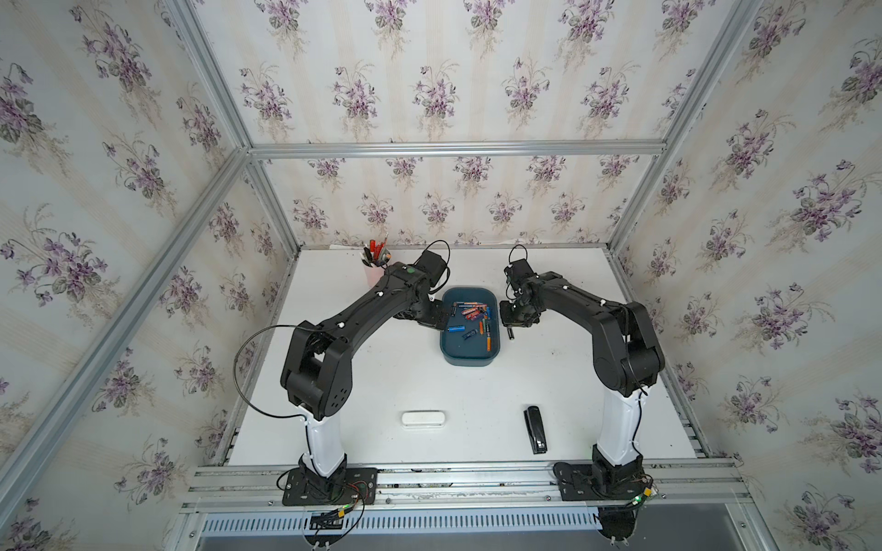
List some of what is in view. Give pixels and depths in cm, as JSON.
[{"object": "white eraser box", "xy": [417, 418], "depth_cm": 80.9}, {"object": "black stapler", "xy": [534, 424], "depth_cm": 80.7}]
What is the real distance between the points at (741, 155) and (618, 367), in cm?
64.5
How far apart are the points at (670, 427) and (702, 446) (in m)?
0.074
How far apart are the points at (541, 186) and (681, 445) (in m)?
0.804
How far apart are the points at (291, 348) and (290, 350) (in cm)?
0.4
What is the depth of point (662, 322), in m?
1.034
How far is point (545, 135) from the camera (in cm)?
97.5
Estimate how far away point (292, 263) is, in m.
1.236
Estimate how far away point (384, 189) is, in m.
1.089
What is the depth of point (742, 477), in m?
0.762
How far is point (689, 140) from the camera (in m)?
0.915
